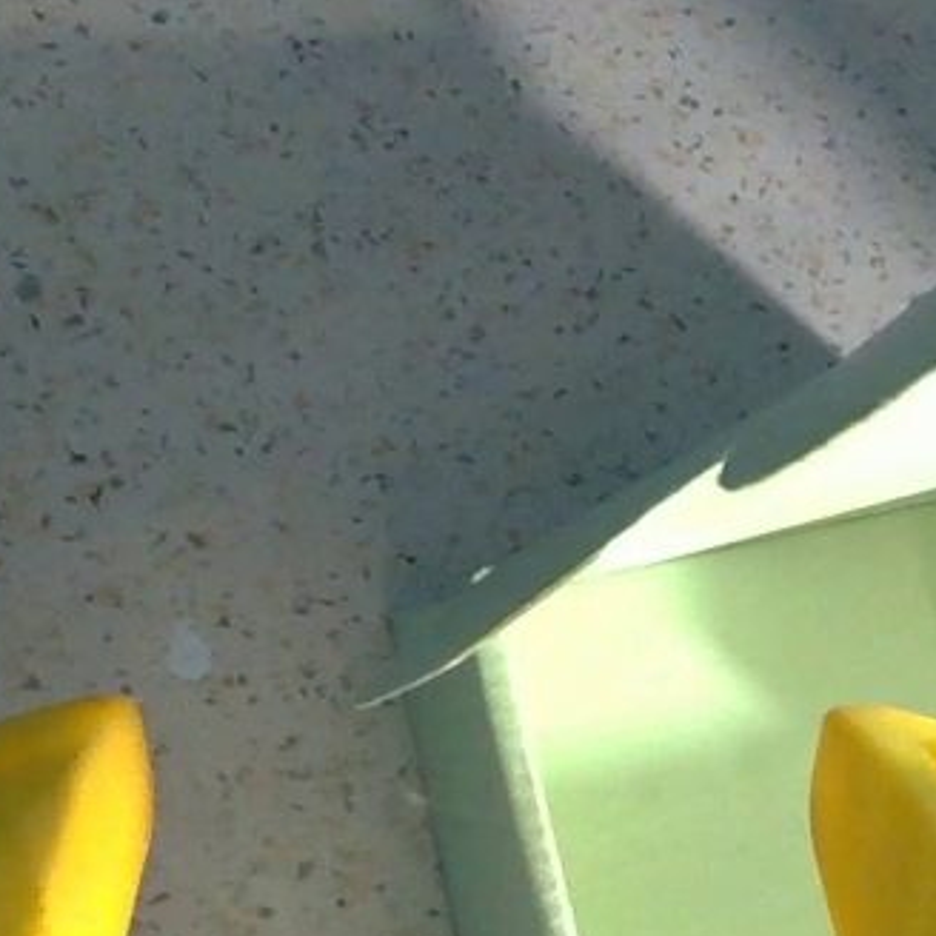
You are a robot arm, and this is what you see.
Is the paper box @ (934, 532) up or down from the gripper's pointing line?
down

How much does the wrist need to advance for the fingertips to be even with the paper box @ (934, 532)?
14.0 cm

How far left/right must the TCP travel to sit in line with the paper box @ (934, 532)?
10.3 cm right

